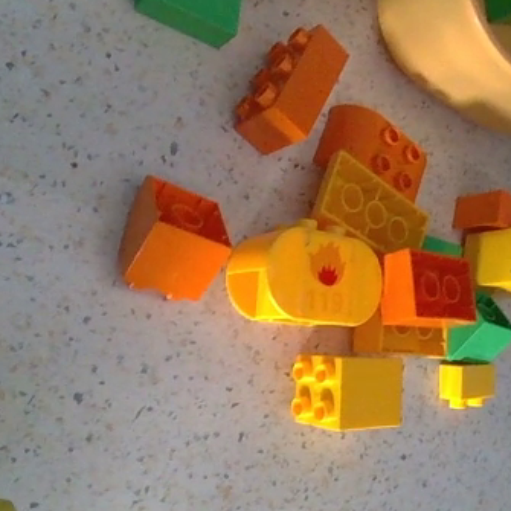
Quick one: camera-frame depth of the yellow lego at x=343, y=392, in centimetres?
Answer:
25.5 cm.
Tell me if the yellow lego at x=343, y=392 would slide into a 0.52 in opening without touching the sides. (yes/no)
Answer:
No.
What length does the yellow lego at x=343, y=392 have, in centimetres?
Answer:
4.9 cm.
